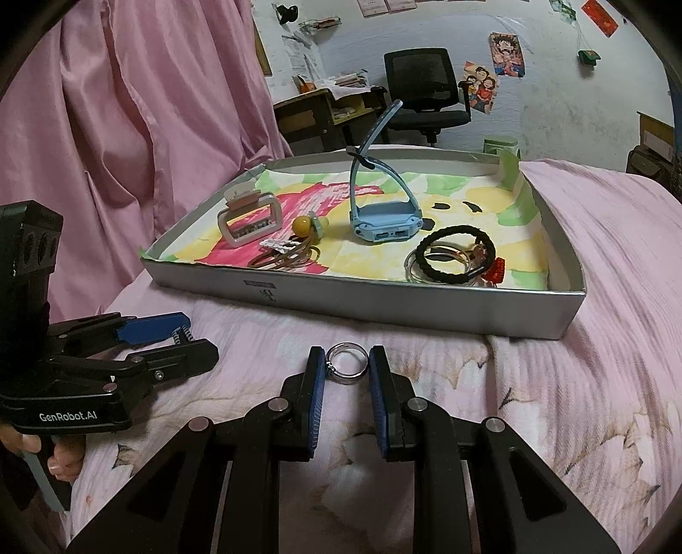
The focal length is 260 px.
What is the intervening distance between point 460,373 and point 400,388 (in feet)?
0.12

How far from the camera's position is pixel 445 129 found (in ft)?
5.26

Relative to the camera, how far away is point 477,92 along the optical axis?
1.32 meters

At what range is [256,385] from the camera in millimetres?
114

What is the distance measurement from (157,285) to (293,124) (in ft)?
2.91

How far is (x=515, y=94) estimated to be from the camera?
1196mm

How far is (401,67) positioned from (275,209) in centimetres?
176.0

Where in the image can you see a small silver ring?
[346, 377]

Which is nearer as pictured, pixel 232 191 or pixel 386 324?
pixel 386 324

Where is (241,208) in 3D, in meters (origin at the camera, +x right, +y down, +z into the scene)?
(-0.094, -0.071, 0.218)

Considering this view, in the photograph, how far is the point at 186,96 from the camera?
526mm

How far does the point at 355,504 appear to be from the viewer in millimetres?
71

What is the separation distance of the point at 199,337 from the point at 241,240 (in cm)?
11.2

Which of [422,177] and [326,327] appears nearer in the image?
[326,327]

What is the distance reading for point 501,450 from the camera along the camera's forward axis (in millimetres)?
52

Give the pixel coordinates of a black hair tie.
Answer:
(456, 251)

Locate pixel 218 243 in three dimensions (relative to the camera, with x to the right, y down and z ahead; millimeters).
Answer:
(-131, -45, 248)

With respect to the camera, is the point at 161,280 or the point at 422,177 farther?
the point at 422,177

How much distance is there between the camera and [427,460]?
0.05m
